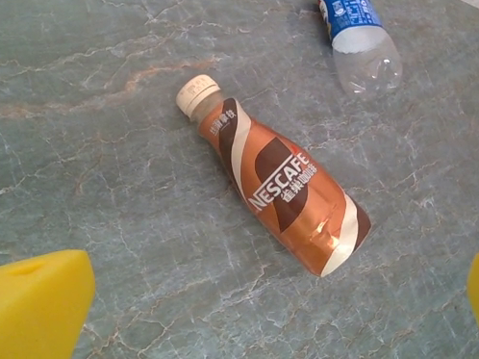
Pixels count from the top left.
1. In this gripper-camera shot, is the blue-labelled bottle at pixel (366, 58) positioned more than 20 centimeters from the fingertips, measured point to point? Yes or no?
yes
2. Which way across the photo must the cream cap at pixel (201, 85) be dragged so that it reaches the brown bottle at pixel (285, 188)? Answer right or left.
right
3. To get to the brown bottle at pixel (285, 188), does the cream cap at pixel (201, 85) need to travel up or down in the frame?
down
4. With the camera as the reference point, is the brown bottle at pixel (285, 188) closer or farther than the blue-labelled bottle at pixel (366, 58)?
closer
